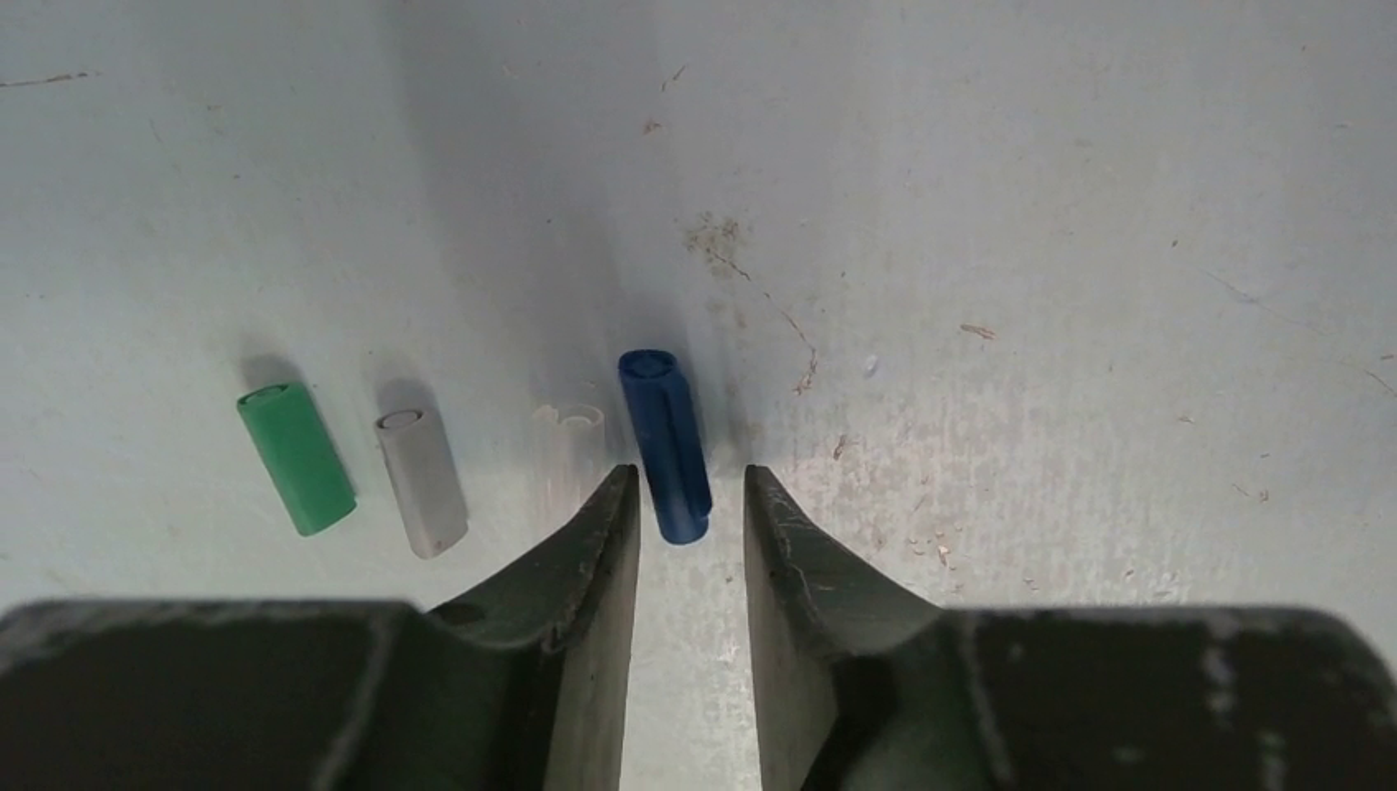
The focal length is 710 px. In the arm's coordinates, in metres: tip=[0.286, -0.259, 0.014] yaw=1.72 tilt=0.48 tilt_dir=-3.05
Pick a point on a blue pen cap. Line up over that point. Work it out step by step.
Blue pen cap: at (653, 379)
Where the gripper would land: (692, 481)
Offset right in the image ≈ -0.008 m
Offset up in the image ≈ 0.023 m
Image right, in the arm's axes = (cos(yaw), sin(yaw)) = (cos(1.72), sin(1.72)) = (-0.149, 0.989)
Image up, in the arm's axes = (-sin(yaw), cos(yaw)) = (-0.989, -0.149)
Move = offset right × image right + offset up × image up = -0.008 × (-0.149, 0.989) + 0.023 × (-0.989, -0.149) = (-0.022, -0.011) m
Goal = tip + move = (0.286, -0.259) + (-0.022, -0.011) = (0.264, -0.270) m
Length of the move = √((-0.022)² + (-0.011)²) = 0.025 m
Already lined up (within 0.02 m)? 0.025 ≥ 0.02, so no
